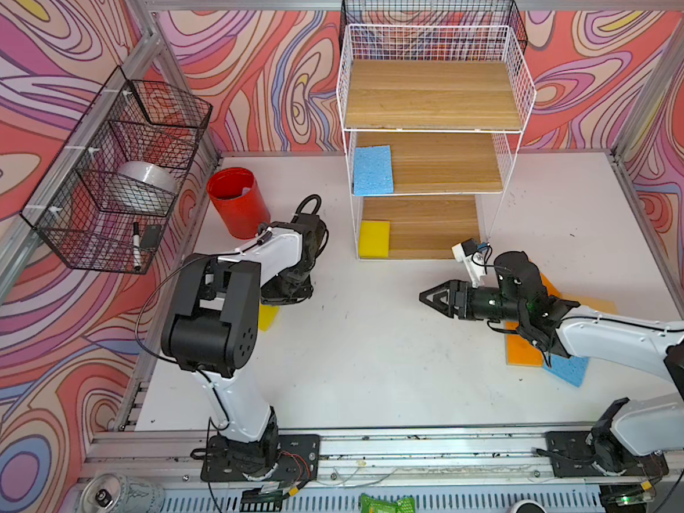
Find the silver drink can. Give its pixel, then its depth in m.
(115, 497), 0.586 m
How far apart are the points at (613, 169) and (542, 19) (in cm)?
49.3
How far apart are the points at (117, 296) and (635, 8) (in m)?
1.275
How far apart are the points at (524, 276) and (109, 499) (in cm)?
66.7
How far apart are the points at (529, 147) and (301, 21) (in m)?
0.733
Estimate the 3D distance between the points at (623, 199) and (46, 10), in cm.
129.5
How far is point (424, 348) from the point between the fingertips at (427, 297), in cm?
12.8
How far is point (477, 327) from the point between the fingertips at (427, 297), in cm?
16.0
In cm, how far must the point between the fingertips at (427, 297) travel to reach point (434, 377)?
16.5
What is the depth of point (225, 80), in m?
1.090
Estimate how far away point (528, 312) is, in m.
0.681
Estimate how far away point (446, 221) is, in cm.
107.5
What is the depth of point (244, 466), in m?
0.679
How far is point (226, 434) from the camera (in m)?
0.614
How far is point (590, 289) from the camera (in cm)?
97.4
